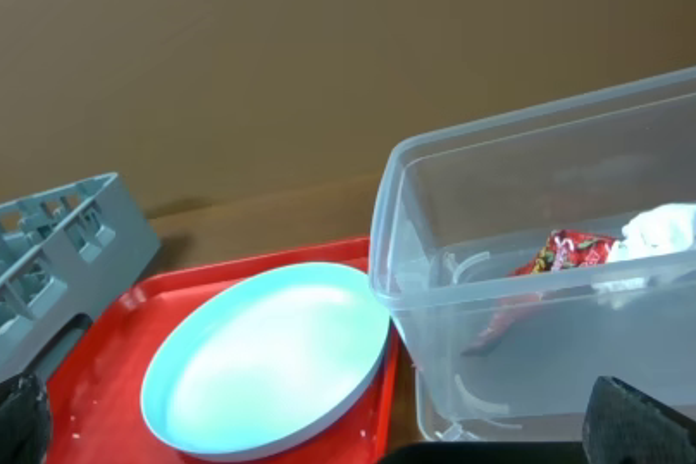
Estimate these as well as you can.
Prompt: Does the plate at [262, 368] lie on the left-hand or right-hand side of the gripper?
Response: left

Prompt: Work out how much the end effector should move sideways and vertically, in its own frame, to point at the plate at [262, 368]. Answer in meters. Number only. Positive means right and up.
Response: [-0.040, -0.204]

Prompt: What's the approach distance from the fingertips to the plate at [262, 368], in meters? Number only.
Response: 0.238

